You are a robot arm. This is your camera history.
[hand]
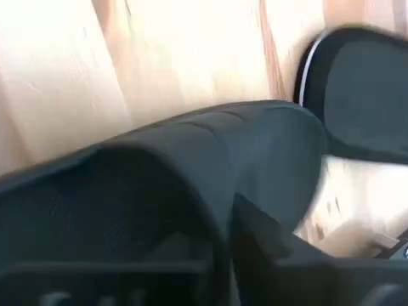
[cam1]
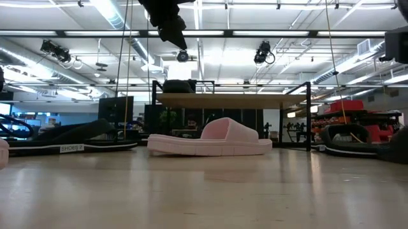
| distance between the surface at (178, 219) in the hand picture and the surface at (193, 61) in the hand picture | 8 cm |
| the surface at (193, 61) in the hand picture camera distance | 14 cm |
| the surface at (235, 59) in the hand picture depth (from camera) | 15 cm |
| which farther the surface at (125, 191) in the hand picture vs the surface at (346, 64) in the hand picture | The surface at (346, 64) in the hand picture |
